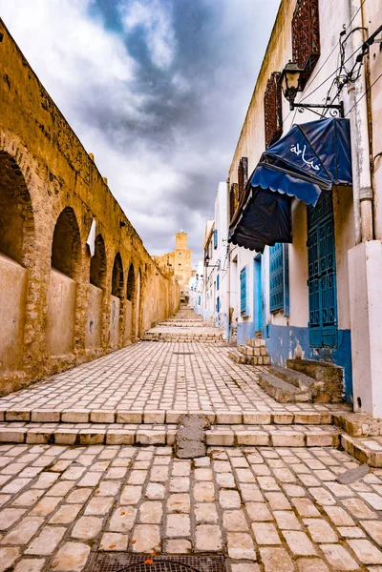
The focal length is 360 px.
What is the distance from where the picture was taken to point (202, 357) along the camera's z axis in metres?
9.75

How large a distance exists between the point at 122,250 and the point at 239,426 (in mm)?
8837

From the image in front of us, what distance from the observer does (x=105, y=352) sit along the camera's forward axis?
10.0 meters

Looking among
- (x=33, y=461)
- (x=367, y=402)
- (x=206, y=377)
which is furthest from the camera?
(x=206, y=377)

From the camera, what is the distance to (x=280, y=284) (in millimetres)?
7434

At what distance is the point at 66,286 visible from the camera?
7.24 m

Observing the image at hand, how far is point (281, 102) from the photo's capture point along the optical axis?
734 cm

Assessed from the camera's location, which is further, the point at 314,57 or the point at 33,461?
the point at 314,57

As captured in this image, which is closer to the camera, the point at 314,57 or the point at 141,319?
the point at 314,57

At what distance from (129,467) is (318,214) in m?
4.37

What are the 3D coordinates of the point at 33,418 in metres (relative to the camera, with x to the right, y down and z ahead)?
(-1.79, 1.51, 4.05)

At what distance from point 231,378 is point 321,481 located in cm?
364

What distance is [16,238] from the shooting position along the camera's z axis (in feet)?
18.3

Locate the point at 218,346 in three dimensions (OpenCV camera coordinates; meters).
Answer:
(1.01, 2.24, 13.13)

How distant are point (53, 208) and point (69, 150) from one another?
1494mm

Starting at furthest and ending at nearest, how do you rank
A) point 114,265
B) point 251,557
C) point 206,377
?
point 114,265 → point 206,377 → point 251,557

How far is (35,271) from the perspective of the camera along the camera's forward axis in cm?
561

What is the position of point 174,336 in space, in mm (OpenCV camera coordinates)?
(-720, 2160, 15312)

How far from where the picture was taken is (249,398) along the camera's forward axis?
16.2ft

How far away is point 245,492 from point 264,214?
4.93 m

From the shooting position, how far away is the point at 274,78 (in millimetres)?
7484

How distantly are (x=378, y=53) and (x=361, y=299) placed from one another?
2.73m

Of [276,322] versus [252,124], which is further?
[252,124]
